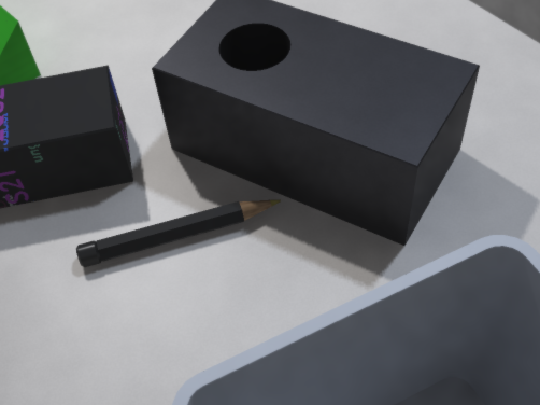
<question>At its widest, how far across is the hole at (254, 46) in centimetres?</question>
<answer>3 centimeters.</answer>
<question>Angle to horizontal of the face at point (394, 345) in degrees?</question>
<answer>90°.</answer>
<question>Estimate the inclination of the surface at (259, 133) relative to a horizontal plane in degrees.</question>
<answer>90°.</answer>
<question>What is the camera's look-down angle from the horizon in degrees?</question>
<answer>52°.</answer>
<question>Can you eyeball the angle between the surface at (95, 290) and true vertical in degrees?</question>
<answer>90°.</answer>
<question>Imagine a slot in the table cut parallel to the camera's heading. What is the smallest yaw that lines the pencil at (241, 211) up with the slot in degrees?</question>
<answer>77°.</answer>
